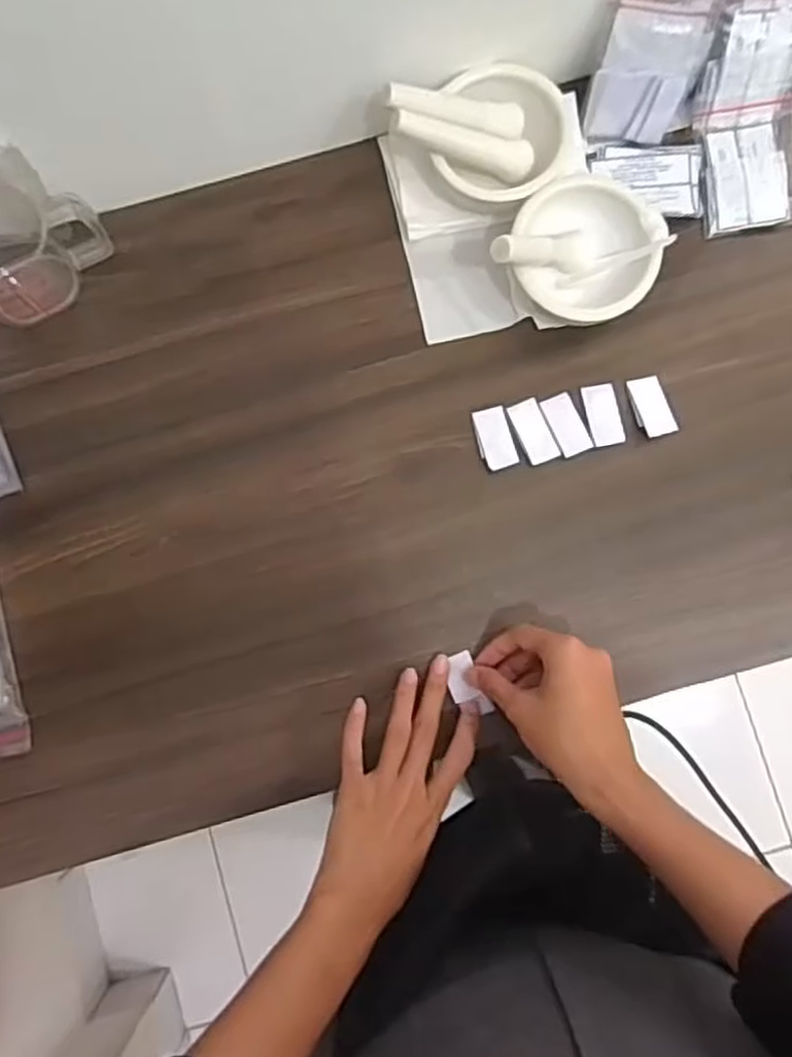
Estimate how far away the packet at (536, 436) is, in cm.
52.6
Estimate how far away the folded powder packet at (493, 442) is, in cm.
52.6
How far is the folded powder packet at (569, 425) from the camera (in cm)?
52.6
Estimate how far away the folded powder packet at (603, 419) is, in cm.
52.4
